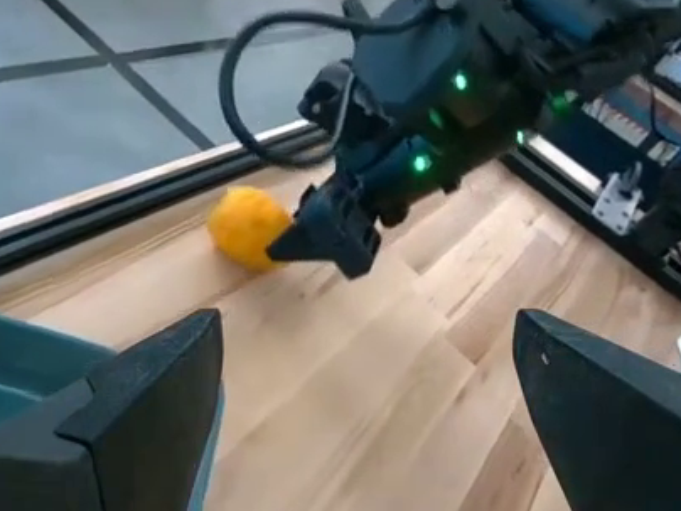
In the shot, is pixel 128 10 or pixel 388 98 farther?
pixel 128 10

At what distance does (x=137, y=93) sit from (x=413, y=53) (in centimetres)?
198.8

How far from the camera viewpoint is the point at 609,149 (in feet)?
5.08

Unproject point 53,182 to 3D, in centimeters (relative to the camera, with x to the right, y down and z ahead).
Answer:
(-84.1, -21.2, 156.1)

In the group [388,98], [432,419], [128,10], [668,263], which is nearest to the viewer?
[388,98]

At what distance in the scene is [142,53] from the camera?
2.21 meters

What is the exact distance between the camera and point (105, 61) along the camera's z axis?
207.0cm

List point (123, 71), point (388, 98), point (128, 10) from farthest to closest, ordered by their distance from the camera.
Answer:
point (128, 10)
point (123, 71)
point (388, 98)

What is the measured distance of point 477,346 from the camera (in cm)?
49.8

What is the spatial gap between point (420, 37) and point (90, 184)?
1.56 metres

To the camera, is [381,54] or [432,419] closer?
[381,54]

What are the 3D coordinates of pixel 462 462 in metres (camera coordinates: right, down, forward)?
(0.089, 0.152, 0.406)

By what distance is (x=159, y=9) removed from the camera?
2.52 meters

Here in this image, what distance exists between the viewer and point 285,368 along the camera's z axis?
395mm

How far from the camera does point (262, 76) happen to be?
249.6 centimetres

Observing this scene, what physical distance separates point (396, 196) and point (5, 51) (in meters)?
2.06

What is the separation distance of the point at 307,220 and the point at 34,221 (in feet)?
0.65

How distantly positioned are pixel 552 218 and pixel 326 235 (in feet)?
1.65

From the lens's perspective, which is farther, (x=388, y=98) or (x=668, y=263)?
(x=668, y=263)

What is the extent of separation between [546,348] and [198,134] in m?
2.05

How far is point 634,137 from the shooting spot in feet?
5.13

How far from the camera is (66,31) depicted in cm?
209.6

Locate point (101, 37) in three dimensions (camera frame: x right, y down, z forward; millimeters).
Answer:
(-973, -886, 2165)
